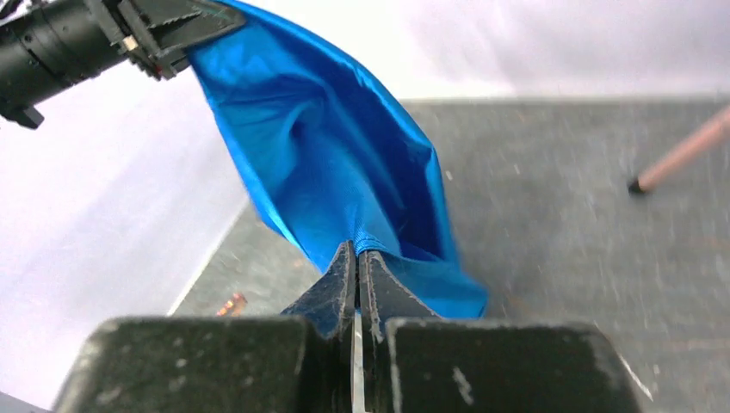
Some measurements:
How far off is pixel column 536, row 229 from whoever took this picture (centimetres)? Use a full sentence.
Along the camera's viewing axis, pixel column 536, row 229 is 43.6 centimetres out.

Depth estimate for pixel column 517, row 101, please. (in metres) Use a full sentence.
From the viewpoint of this photo, pixel column 517, row 101 is 0.562 metres away.

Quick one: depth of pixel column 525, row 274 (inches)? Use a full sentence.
The distance between the lens and pixel column 525, row 274 is 16.4 inches.

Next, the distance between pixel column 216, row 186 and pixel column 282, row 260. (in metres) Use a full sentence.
Pixel column 216, row 186 and pixel column 282, row 260 are 0.327 metres apart.

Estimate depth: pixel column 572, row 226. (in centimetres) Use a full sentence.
From the lens, pixel column 572, row 226 is about 41.5 centimetres away.

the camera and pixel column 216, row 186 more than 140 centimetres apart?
nope

